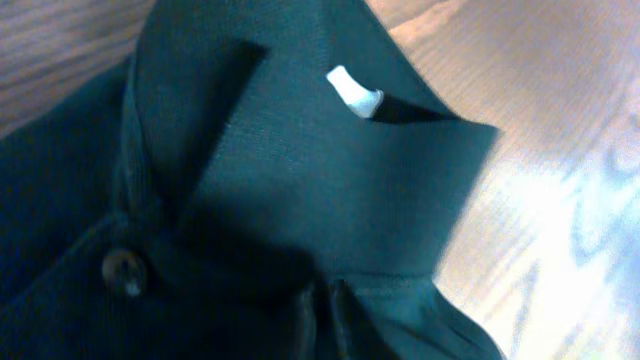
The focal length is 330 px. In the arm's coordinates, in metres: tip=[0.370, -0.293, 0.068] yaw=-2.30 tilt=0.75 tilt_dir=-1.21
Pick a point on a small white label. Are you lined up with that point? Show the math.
Small white label: pixel (363, 100)
Spot straight below the gripper: (282, 281)
Offset right in the picture ≈ 0.057 m
Offset up in the picture ≈ 0.102 m
Picture right, in the arm's axes = (cos(yaw), sin(yaw)) = (cos(-2.30), sin(-2.30)) = (-0.666, -0.746)
Picture up, in the arm's axes = (-sin(yaw), cos(yaw)) = (0.746, -0.666)
Move = offset right × picture right + offset up × picture up = 0.057 × (-0.666, -0.746) + 0.102 × (0.746, -0.666) = (0.038, -0.110) m
New position = tip + move = (0.370, -0.293) + (0.038, -0.110) = (0.408, -0.403) m
Distance to move = √(0.038² + (-0.110)²) = 0.116 m
Lined up (within 0.02 m)? 0.116 ≥ 0.02, so no
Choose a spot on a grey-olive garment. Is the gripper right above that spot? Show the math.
Grey-olive garment: pixel (230, 213)
Spot straight below the gripper: (282, 281)
Offset right in the picture ≈ -0.022 m
Offset up in the picture ≈ 0.026 m
Picture right, in the arm's axes = (cos(yaw), sin(yaw)) = (cos(-2.30), sin(-2.30)) = (-0.666, -0.746)
Picture up, in the arm's axes = (-sin(yaw), cos(yaw)) = (0.746, -0.666)
Move = offset right × picture right + offset up × picture up = -0.022 × (-0.666, -0.746) + 0.026 × (0.746, -0.666) = (0.034, -0.001) m
New position = tip + move = (0.370, -0.293) + (0.034, -0.001) = (0.404, -0.294) m
Distance to move = √(0.034² + (-0.001)²) = 0.034 m
Lined up (within 0.02 m)? 0.034 ≥ 0.02, so no
